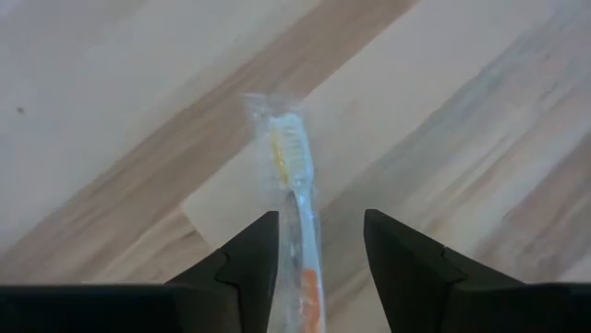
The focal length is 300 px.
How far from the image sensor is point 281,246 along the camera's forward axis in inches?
5.28

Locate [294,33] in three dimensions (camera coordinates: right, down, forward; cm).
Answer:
(-0.2, -6.5, 14.3)

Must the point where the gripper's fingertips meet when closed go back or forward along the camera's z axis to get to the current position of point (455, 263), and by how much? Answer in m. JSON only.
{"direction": "back", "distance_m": 0.043}

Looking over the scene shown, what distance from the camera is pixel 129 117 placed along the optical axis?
14.3cm

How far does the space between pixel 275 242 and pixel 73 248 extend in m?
0.110

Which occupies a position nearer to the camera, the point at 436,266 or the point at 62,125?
the point at 436,266

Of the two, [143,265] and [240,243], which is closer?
[240,243]

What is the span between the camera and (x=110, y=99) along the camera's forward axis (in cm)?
14.4

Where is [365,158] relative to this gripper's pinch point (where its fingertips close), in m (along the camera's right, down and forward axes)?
(0.021, -0.024, 0.027)

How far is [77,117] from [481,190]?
0.193 m

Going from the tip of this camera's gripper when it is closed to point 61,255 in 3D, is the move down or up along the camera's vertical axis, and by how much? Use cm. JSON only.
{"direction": "down", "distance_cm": 2.1}

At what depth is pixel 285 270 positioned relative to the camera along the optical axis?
0.438 feet

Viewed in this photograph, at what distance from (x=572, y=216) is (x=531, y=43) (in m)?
0.080

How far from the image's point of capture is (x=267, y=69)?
0.142m

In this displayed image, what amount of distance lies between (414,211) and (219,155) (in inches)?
3.63

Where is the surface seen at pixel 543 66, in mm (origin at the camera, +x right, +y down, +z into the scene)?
(113, -48, 136)

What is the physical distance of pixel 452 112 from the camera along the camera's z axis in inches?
5.37

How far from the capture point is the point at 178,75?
14.4 centimetres

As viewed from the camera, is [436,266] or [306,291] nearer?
[436,266]

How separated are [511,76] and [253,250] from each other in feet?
0.464

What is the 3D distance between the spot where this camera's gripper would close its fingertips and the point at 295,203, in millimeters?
29

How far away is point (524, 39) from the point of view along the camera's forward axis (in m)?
0.138

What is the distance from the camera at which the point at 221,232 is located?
5.37 inches

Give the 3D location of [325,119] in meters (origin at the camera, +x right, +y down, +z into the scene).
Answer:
(0.013, -0.023, 0.139)

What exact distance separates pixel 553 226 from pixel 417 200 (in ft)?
0.196
